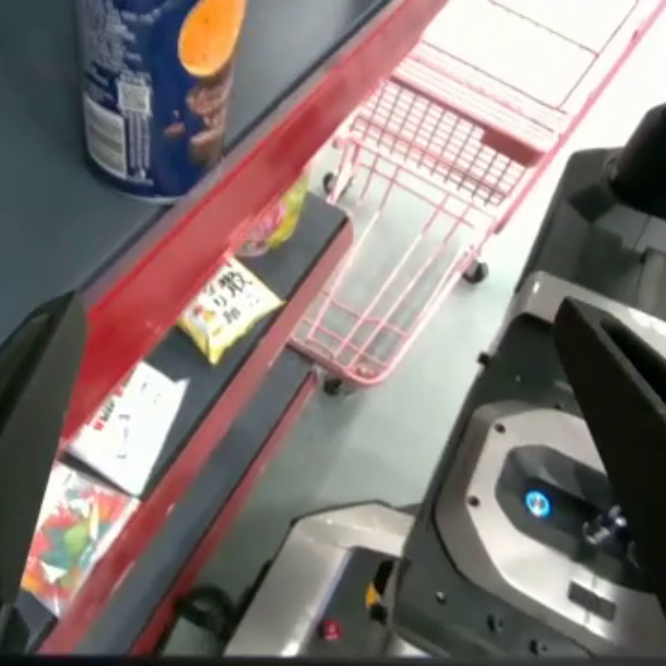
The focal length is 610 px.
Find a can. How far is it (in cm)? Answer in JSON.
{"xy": [158, 45], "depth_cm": 22.6}
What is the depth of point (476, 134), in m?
0.76
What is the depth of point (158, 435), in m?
0.65
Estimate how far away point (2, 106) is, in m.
0.30
